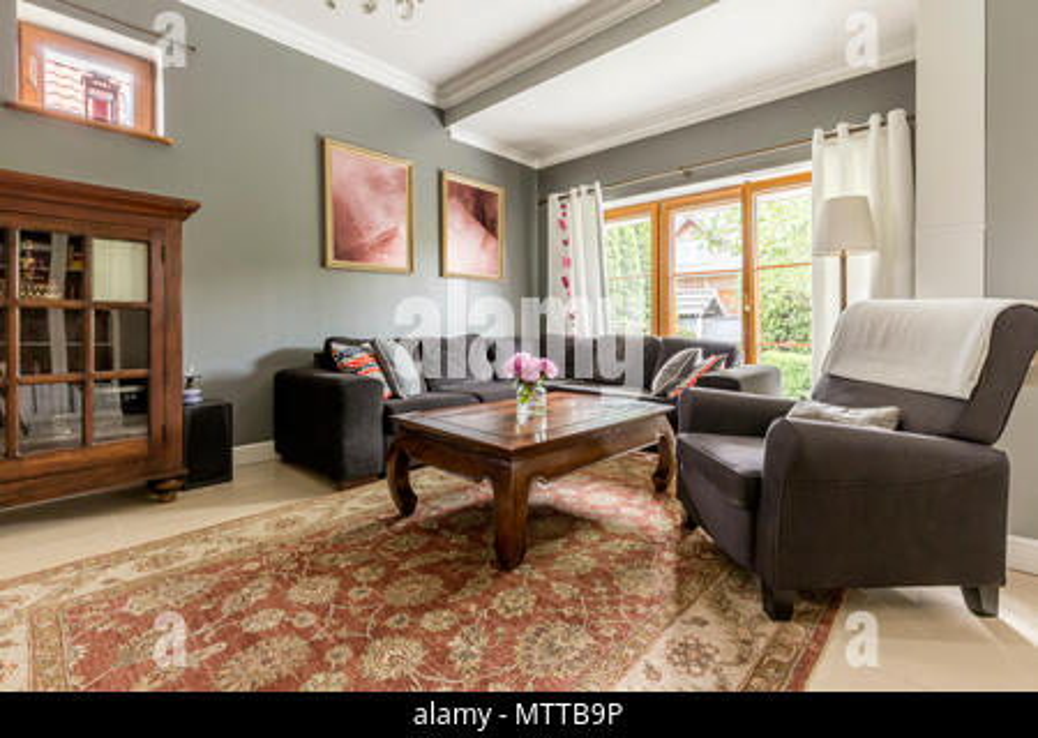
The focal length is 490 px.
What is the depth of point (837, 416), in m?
1.662
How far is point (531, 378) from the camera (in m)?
2.303
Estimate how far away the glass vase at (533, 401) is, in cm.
235.4
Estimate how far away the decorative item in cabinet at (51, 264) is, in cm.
208.4
